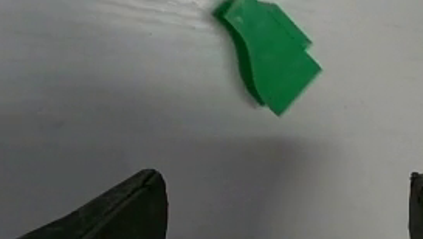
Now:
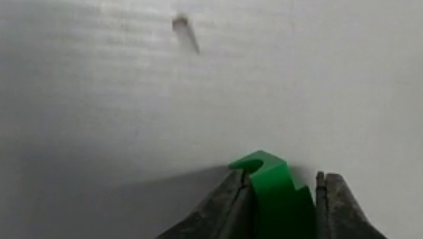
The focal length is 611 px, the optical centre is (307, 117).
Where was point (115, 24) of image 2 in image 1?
out of view
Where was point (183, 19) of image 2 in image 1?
out of view
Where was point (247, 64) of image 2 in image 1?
out of view
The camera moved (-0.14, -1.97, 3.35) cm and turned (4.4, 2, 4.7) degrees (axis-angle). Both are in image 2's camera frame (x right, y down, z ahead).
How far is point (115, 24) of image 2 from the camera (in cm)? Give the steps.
In image 1: out of view, so can't triangulate
Depth by eye ~ 13.6 cm
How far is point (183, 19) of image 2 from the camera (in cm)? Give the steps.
In image 1: out of view, so can't triangulate
Depth by eye ~ 14.2 cm
